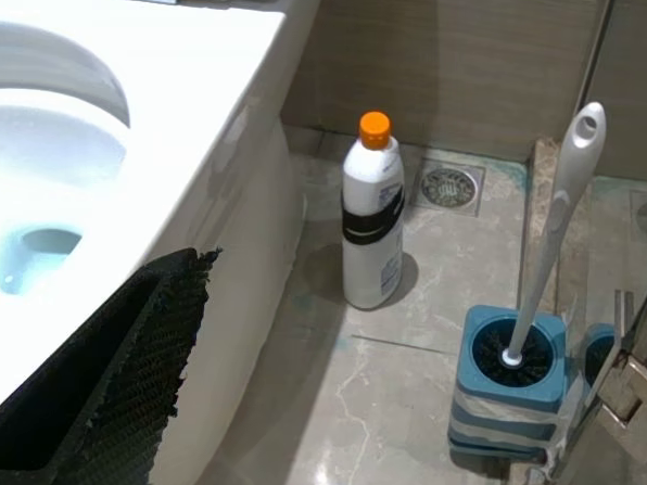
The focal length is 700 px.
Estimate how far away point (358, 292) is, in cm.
87.4
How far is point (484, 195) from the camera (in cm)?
103.3
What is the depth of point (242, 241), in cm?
70.7
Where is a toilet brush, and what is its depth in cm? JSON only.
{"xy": [514, 371], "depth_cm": 66.2}
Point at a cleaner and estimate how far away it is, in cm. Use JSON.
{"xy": [373, 170], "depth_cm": 72.1}
